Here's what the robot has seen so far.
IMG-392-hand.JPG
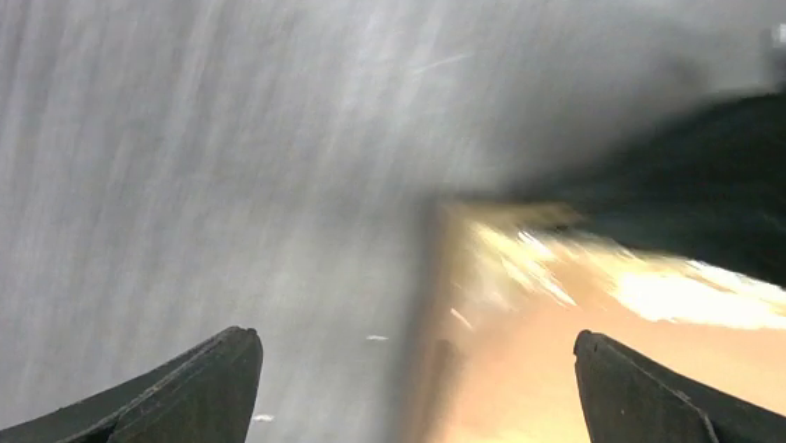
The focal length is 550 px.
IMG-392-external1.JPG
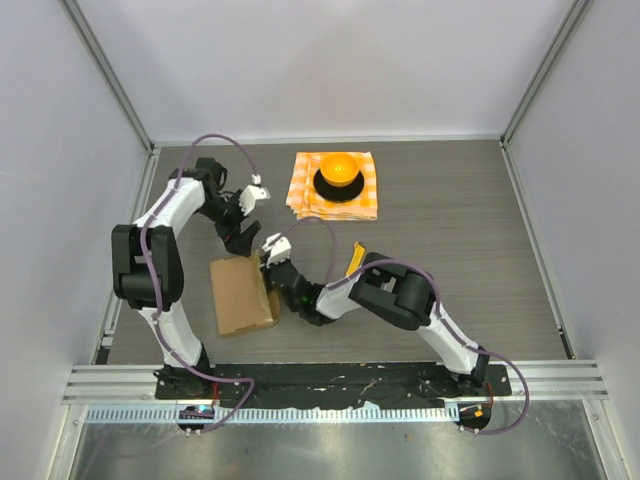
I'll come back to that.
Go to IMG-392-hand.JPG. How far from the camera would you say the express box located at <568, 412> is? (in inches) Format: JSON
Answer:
{"estimate_in": 9.6}
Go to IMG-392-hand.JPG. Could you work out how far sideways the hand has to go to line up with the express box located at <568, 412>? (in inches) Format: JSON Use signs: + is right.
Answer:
{"right_in": 2.6}
